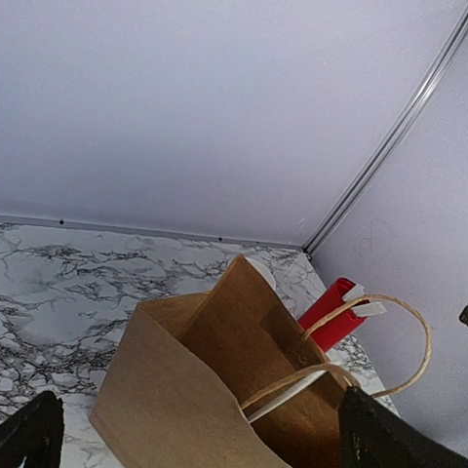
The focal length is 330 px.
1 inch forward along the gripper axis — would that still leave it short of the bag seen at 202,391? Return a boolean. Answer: true
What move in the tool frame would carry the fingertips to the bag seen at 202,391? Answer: right: 0.1 inches; down: 3.4 inches; forward: 3.1 inches
